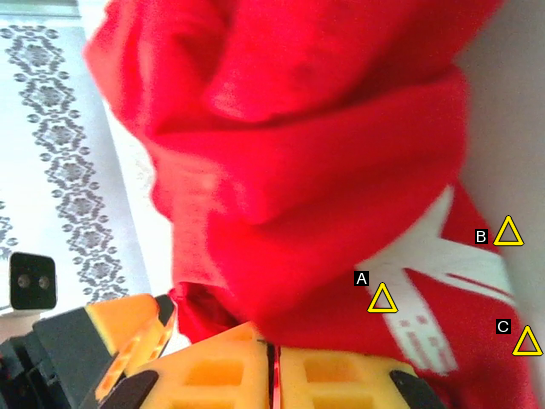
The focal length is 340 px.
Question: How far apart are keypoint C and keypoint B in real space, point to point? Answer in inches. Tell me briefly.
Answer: approx 1.0 inches

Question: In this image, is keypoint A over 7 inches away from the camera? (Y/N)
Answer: N.

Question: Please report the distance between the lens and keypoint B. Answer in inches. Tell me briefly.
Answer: Its depth is about 2.8 inches.

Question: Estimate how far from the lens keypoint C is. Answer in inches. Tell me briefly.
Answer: Keypoint C sits about 2.9 inches away.

